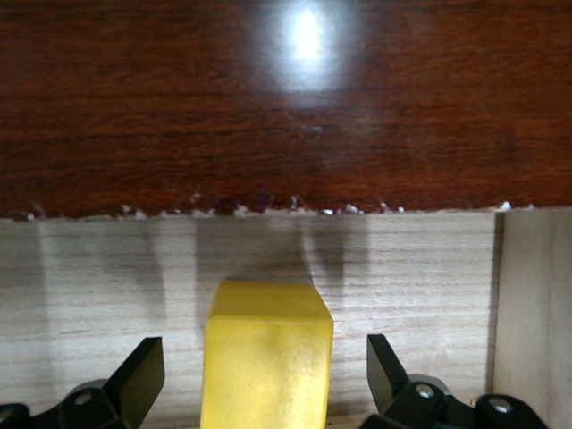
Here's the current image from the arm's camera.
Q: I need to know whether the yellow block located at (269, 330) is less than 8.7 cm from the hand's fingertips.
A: yes
